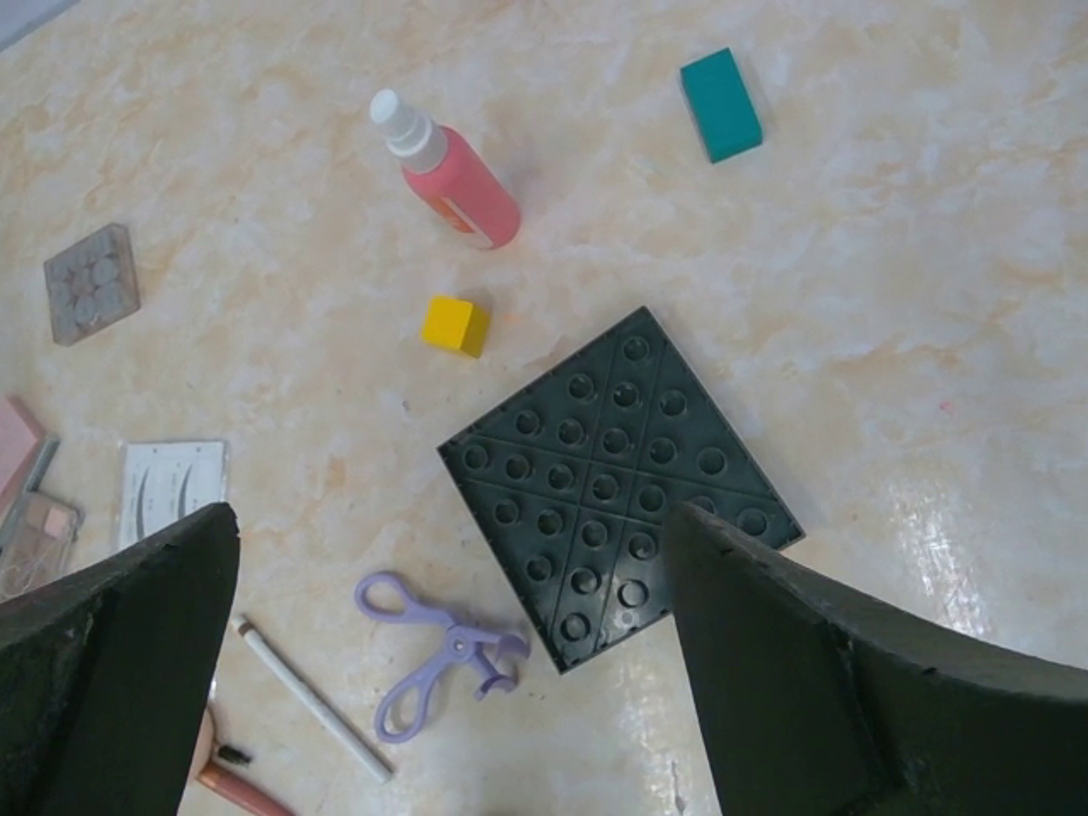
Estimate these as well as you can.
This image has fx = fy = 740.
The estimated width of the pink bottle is 32 millimetres.
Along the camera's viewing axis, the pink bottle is 329 millimetres out.
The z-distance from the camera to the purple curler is 358 millimetres.
